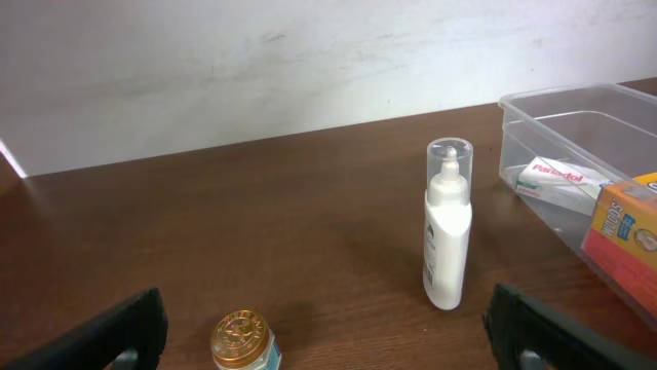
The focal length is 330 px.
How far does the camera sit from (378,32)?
54.7cm

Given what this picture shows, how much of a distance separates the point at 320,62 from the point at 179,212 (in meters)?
0.331

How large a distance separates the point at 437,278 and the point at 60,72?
65.6 cm

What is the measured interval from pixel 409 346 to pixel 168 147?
1.823ft

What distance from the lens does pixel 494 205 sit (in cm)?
38.2

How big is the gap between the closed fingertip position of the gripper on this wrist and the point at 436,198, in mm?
155

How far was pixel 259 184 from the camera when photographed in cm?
49.5

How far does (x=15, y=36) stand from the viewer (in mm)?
515

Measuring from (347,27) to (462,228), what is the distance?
430 mm

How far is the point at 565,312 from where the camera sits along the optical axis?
0.862 feet

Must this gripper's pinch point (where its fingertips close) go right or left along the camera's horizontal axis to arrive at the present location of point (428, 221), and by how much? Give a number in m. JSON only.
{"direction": "right", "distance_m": 0.072}

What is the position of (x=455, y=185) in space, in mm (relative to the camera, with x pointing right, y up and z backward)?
(84, 0, -221)

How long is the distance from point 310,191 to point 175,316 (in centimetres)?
22.2

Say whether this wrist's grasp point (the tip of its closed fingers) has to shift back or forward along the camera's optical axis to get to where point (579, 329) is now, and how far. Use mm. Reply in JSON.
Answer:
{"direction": "back", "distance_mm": 28}

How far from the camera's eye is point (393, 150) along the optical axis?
52.4cm

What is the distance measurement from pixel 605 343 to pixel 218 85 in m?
0.602

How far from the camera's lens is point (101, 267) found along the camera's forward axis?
385 mm

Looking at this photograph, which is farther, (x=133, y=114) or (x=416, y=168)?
(x=133, y=114)

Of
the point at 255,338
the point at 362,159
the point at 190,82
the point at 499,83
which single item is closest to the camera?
the point at 255,338

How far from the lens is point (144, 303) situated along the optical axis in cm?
8.4

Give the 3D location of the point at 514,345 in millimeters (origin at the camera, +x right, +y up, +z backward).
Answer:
(47, -40, -83)

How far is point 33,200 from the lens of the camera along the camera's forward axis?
0.551 metres

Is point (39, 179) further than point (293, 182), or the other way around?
point (39, 179)

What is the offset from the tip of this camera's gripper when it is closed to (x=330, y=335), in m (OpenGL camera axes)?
(0.002, -0.090, -0.179)

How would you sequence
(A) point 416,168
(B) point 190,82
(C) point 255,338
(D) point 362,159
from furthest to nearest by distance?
(B) point 190,82, (D) point 362,159, (A) point 416,168, (C) point 255,338

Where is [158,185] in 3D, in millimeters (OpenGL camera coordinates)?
(-274, 0, -535)

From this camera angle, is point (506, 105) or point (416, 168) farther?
point (416, 168)
